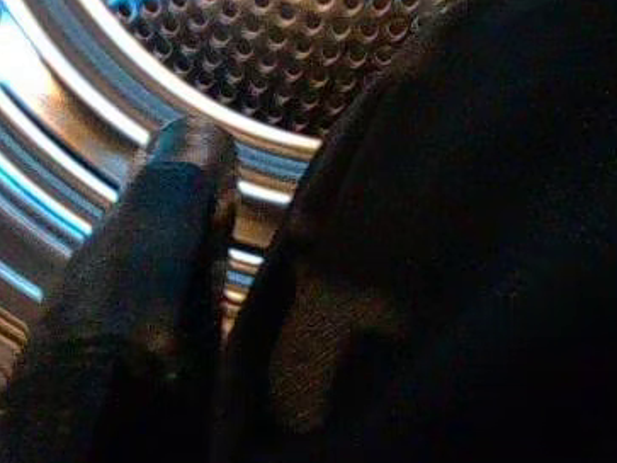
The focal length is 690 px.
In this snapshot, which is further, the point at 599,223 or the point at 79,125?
the point at 79,125

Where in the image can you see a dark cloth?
[561, 300]

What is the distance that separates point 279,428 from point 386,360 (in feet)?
0.056

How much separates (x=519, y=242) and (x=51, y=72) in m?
0.326

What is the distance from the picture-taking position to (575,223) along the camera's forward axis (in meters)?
0.079

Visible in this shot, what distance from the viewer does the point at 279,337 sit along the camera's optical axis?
0.325 feet

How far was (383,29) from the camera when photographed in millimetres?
344

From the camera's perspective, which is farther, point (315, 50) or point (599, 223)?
point (315, 50)

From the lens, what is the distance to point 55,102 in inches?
13.92

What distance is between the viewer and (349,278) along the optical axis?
0.096 m

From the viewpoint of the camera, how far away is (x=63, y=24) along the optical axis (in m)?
0.346

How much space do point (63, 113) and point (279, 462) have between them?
0.312 metres

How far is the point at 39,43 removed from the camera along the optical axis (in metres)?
0.346

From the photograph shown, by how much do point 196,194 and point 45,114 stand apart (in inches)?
12.05

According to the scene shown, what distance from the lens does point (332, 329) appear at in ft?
0.306

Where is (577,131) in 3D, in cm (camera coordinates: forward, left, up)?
(8.3, -3.2, 1.2)

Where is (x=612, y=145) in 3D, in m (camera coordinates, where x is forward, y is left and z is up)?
(0.080, -0.035, 0.010)
